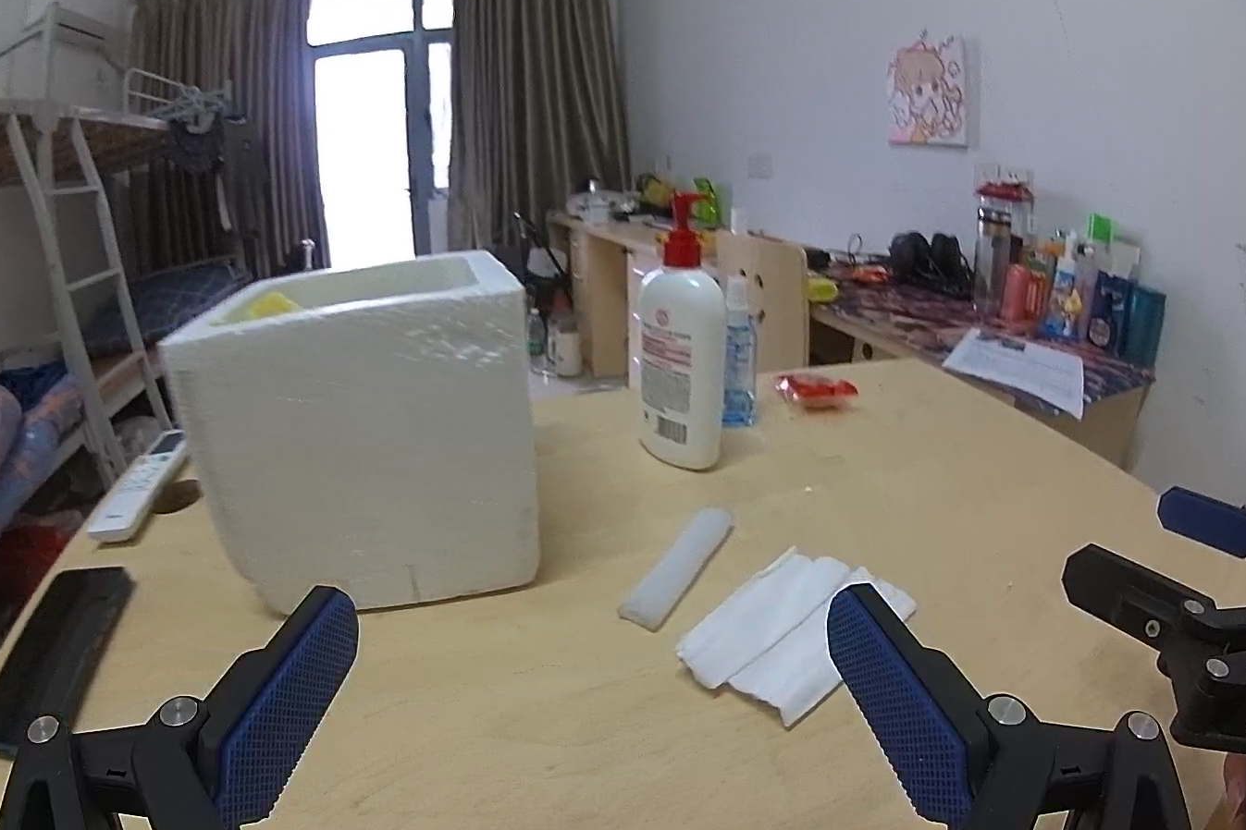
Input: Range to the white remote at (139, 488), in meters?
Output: 0.350 meters.
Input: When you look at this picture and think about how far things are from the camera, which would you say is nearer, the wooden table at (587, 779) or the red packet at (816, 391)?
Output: The wooden table, I think.
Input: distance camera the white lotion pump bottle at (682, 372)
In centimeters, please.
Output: 37.9 centimeters.
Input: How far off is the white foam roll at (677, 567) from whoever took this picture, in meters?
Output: Depth: 0.298 meters.
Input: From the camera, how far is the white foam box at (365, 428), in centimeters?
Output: Close to 23.5 centimeters.
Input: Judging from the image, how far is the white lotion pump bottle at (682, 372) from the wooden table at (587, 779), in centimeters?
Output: roughly 26.4 centimeters
